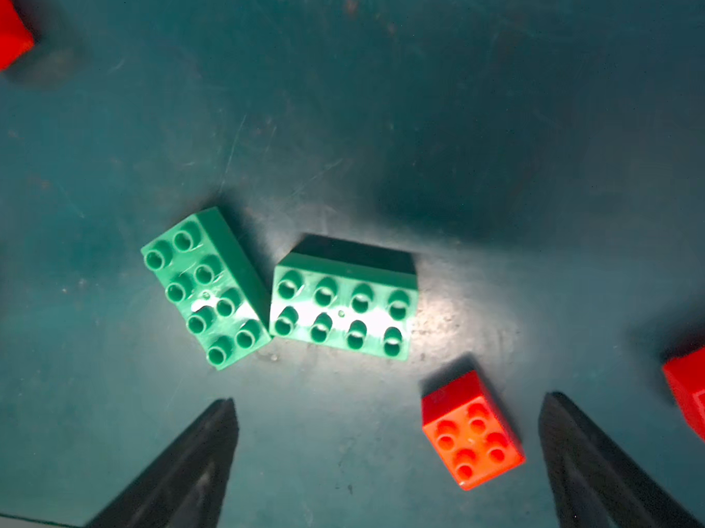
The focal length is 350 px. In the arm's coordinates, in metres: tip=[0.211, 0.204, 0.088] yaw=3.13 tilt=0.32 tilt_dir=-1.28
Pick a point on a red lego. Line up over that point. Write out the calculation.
Red lego: at (464, 426)
Spot straight below the gripper: (383, 320)
Offset right in the picture ≈ 0.039 m
Offset up in the picture ≈ -0.047 m
Picture right, in the arm's axes = (cos(yaw), sin(yaw)) = (cos(3.13), sin(3.13)) = (-1.000, 0.012)
Picture up, in the arm's axes = (-sin(yaw), cos(yaw)) = (-0.012, -1.000)
Move = offset right × picture right + offset up × picture up = 0.039 × (-1.000, 0.012) + (-0.047) × (-0.012, -1.000) = (-0.038, 0.047) m
Goal = tip + move = (0.211, 0.204) + (-0.038, 0.047) = (0.173, 0.251) m
Length of the move = √((-0.038)² + 0.047²) = 0.060 m
Lined up before moving (within 0.02 m)? 0.060 ≥ 0.02, so no
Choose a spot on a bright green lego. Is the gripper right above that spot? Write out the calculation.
Bright green lego: at (198, 261)
Spot straight below the gripper: (383, 320)
Offset right in the picture ≈ -0.082 m
Offset up in the picture ≈ 0.023 m
Picture right, in the arm's axes = (cos(yaw), sin(yaw)) = (cos(3.13), sin(3.13)) = (-1.000, 0.012)
Picture up, in the arm's axes = (-sin(yaw), cos(yaw)) = (-0.012, -1.000)
Move = offset right × picture right + offset up × picture up = -0.082 × (-1.000, 0.012) + 0.023 × (-0.012, -1.000) = (0.082, -0.024) m
Goal = tip + move = (0.211, 0.204) + (0.082, -0.024) = (0.293, 0.180) m
Length of the move = √(0.082² + (-0.024)²) = 0.085 m
Lined up (within 0.02 m)? 0.085 ≥ 0.02, so no
